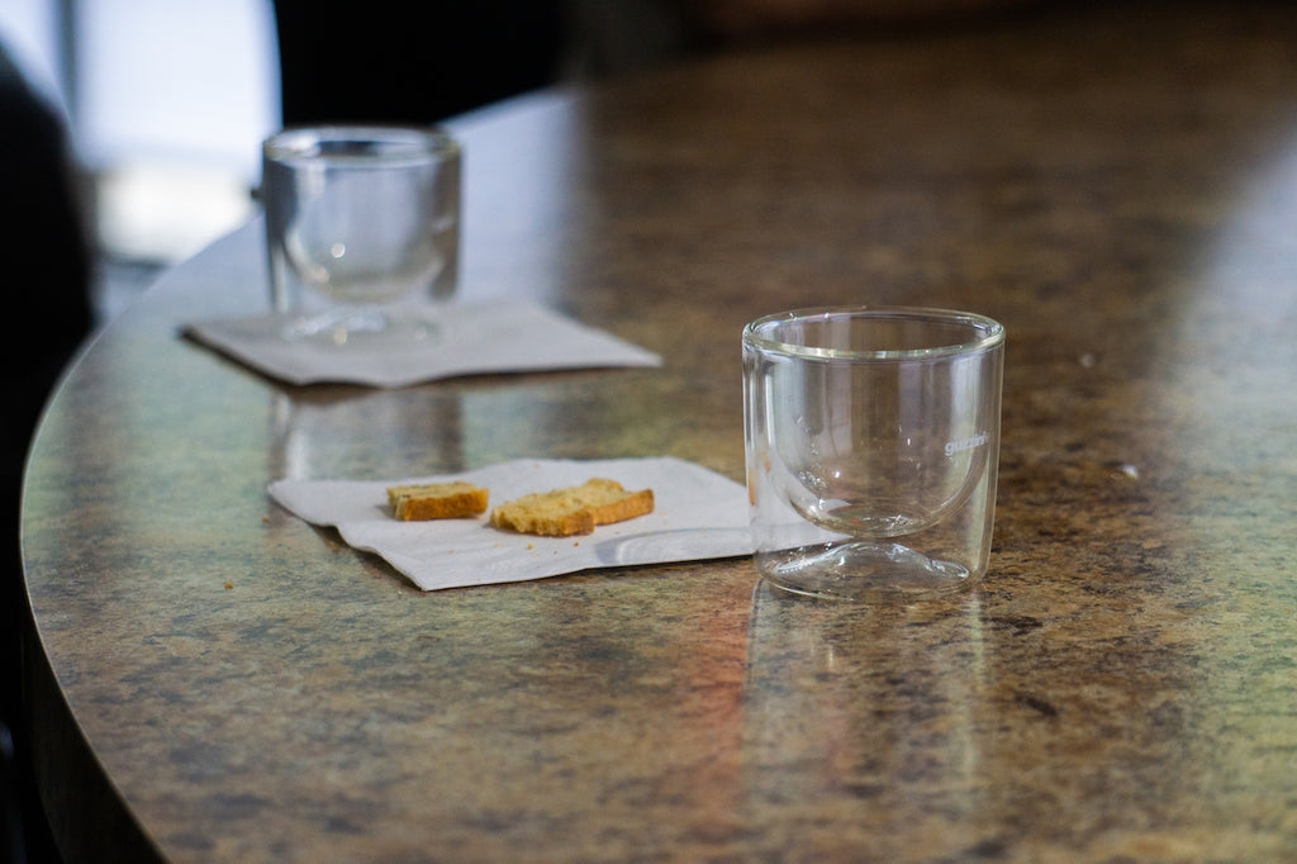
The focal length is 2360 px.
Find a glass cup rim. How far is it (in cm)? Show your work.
Position in the image: (878, 314)
Edge pixels: (744, 332), (1003, 332)
Size in the image = 1003 − 744 = 259 px
Real size ≈ 7.1 cm
Distance from the camera = focal length × real size / size in the image = 2360 × 7.1 / 259 = 64.7 cm
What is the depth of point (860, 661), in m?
0.59
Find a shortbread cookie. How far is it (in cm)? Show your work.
Position in the image: (573, 508)
Edge pixels: (490, 520), (651, 498)
Size in the image = √((651 − 490)² + (520 − 498)²) = 162 px
Real size ≈ 4.7 cm
Distance from the camera = focal length × real size / size in the image = 2360 × 4.7 / 162 = 68.5 cm
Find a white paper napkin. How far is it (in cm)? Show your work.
Position in the image: (523, 558)
Edge pixels: (281, 503), (745, 520)
Size in the image = √((745 − 281)² + (520 − 503)²) = 464 px
Real size ≈ 13.2 cm
Distance from the camera = focal length × real size / size in the image = 2360 × 13.2 / 464 = 67.1 cm
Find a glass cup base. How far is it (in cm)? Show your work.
Position in the image: (863, 571)
Edge pixels: (759, 565), (974, 579)
Size in the image = √((974 − 759)² + (579 − 565)²) = 215 px
Real size ≈ 5.8 cm
Distance from the camera = focal length × real size / size in the image = 2360 × 5.8 / 215 = 63.7 cm
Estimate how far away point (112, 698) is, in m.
0.57
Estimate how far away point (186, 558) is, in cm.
66.1
